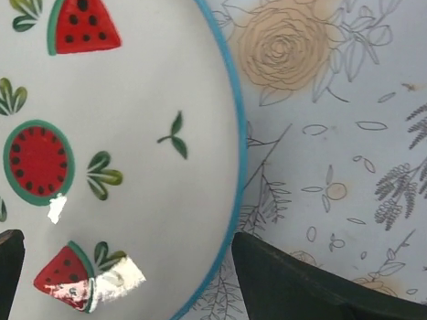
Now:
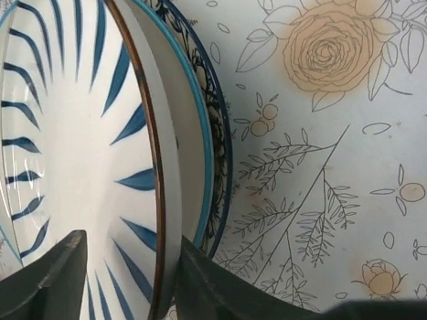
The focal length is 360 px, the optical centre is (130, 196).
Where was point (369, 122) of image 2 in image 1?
[309, 123]
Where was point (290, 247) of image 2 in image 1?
hidden
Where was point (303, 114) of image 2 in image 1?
[250, 107]
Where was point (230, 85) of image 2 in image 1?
hidden
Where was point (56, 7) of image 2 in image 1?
out of view
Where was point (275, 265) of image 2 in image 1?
hidden
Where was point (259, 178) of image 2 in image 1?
hidden
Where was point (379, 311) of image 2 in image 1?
on the gripper
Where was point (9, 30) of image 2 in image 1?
out of view
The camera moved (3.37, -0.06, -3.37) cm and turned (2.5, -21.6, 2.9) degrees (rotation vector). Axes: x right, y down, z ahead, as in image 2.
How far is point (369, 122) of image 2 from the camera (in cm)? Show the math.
Same point in image 1: (309, 123)
Lens distortion: small
Without the rotation = (309, 123) rotated by (-2.5, 21.6, -2.9) degrees = (521, 102)
Shift in x = 521 - 369 = 152 px
Pixels from centre = 521 - 130 = 391 px
Depth = (focal length * move right - pixels from centre * move ahead) / shift = (360 * 3.37 - 391 * (-3.37)) / 152 = (1213.2 - (-1317.67)) / 152 = 2530.87 / 152 = 16.7 cm
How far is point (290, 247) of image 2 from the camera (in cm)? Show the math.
Same point in image 1: hidden, so can't triangulate
Depth by eye ≈ 20.4 cm
